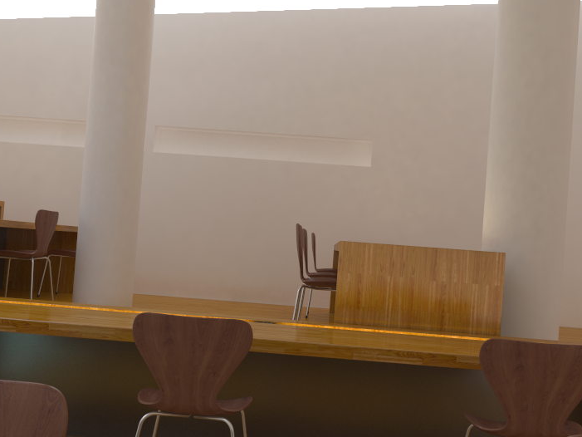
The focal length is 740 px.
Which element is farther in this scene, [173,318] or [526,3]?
[526,3]

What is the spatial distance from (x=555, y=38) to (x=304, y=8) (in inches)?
151

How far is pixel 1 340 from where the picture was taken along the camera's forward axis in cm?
341

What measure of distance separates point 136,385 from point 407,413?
4.06ft

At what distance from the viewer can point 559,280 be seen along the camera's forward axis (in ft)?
12.6

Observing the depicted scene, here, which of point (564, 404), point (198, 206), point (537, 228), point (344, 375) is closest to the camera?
point (564, 404)

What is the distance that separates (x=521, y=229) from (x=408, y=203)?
10.6 feet

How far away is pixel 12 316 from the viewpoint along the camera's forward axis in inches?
107

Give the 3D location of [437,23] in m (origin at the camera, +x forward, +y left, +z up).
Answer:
(7.09, -1.41, 1.87)

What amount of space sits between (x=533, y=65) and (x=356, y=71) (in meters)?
3.40

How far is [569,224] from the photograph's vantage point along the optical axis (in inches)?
273

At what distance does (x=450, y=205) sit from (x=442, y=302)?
377 centimetres

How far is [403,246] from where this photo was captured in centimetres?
338

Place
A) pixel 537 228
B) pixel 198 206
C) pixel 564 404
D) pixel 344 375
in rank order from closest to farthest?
pixel 564 404
pixel 344 375
pixel 537 228
pixel 198 206

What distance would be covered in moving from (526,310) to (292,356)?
128 centimetres

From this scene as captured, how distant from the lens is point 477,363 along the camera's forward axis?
2580mm

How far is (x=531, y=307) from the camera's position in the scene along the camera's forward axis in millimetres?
3760

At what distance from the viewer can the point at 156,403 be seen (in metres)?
2.38

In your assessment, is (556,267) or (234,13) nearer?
(556,267)

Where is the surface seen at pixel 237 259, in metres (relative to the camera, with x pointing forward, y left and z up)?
(7.08, 0.51, -0.40)

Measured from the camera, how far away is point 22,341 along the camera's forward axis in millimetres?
3399

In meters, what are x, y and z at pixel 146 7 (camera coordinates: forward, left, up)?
(5.39, 1.05, 1.54)

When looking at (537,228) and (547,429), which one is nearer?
(547,429)
